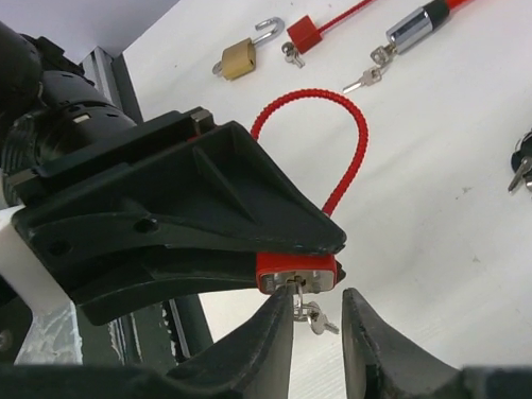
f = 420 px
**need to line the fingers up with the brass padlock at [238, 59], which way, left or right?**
left

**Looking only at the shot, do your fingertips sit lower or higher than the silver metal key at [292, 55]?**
lower

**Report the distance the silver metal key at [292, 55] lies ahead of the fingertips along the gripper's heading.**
15.6 inches

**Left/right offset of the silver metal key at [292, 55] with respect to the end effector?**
left: 1.2 inches

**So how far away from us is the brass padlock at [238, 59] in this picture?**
19.8 inches

